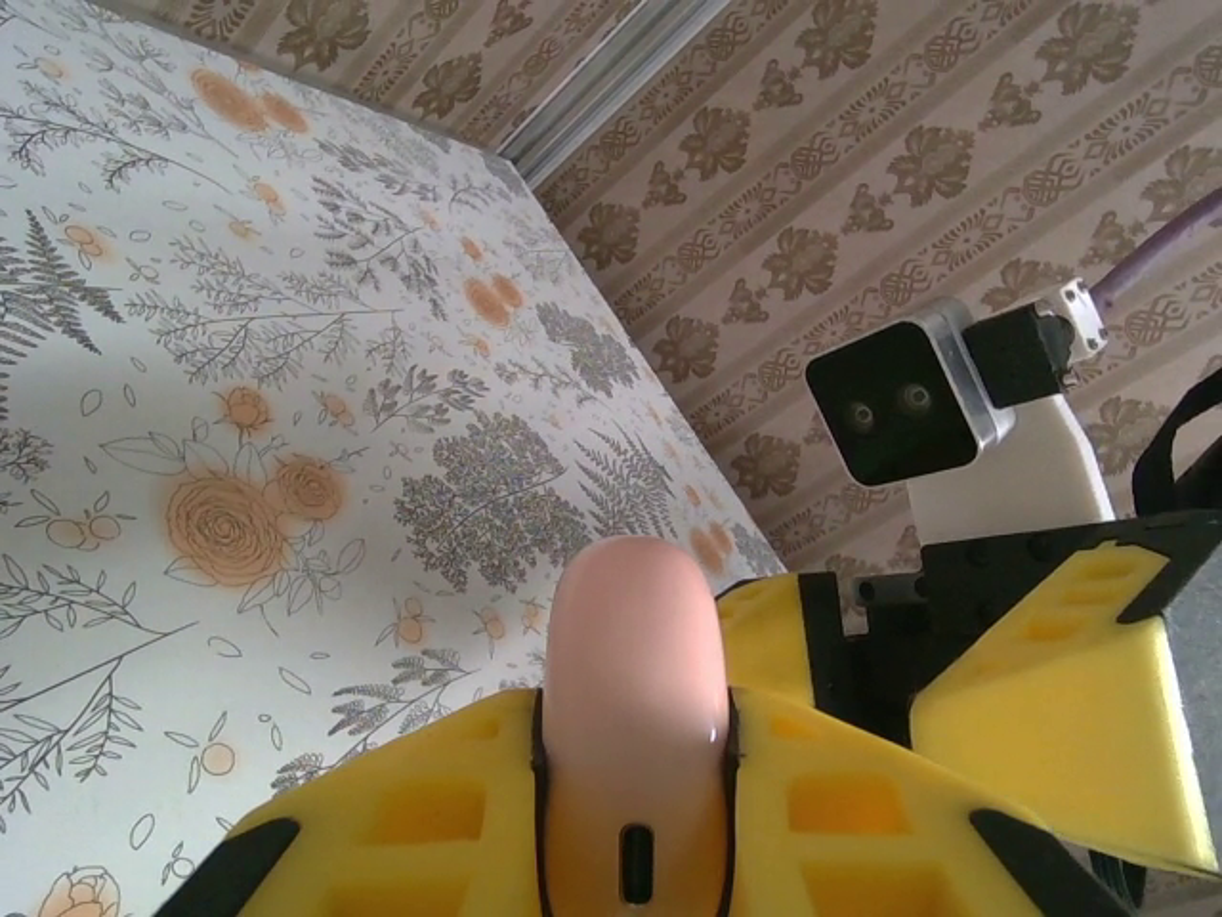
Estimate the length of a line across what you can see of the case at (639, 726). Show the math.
Actual size ≈ 1.9 cm
Edges: (543, 726), (730, 726)
Size in pixels = 730 - 543 = 187 px
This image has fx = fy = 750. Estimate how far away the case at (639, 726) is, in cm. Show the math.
Distance from the camera = focal length × actual size / size in pixels = 750 × 1.9 / 187 = 7.6 cm
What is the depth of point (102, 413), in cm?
23.9
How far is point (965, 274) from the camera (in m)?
0.639
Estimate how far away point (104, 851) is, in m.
0.177
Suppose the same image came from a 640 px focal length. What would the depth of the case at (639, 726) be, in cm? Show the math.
Distance from the camera = focal length × actual size / size in pixels = 640 × 1.9 / 187 = 6.5 cm
